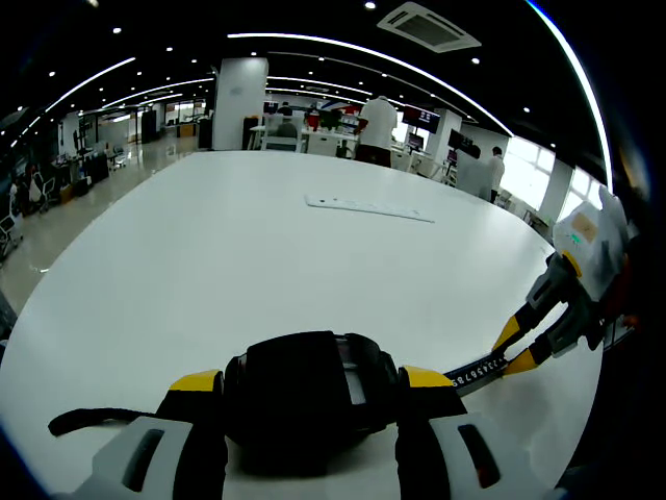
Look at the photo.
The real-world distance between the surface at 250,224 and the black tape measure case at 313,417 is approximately 28.2 cm.
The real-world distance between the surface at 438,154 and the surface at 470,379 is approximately 655.9 cm.
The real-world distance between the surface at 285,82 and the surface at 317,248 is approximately 712.7 cm.
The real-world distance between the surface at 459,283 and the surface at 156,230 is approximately 44.6 cm.
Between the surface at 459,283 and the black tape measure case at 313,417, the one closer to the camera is the black tape measure case at 313,417.
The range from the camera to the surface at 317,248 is 27.6 cm.
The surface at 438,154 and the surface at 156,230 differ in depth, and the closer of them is the surface at 156,230.
